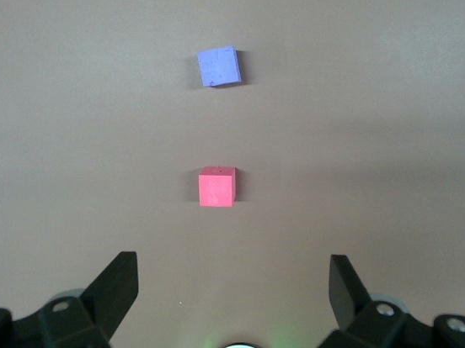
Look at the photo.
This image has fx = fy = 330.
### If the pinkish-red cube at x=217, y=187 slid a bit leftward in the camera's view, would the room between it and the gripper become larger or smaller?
Larger.

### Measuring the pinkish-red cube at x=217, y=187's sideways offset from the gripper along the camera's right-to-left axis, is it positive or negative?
Positive.

